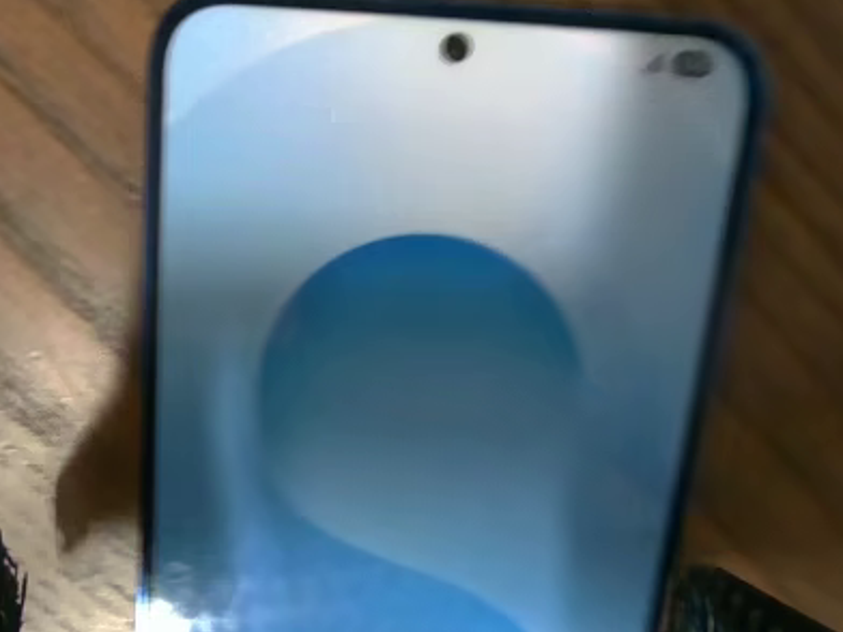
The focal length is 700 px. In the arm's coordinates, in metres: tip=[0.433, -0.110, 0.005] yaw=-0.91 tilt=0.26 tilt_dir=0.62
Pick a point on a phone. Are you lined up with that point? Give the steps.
Phone: at (448, 170)
Going straight down, the gripper lands at: (334, 573)
Gap right in the picture ≈ 0.014 m
Gap up in the picture ≈ 0.057 m
Picture right, in the arm's axes = (cos(yaw), sin(yaw)) = (cos(-0.91), sin(-0.91)) = (0.614, -0.790)
Picture up, in the arm's axes = (-sin(yaw), cos(yaw)) = (0.790, 0.614)
Move = gap right × picture right + gap up × picture up = 0.014 × (0.614, -0.790) + 0.057 × (0.790, 0.614) = (0.054, 0.024) m
Target = tip + move = (0.433, -0.110) + (0.054, 0.024) = (0.487, -0.086) m
Distance to move = √(0.054² + 0.024²) = 0.059 m
Lined up (within 0.02 m)? 0.059 ≥ 0.02, so no
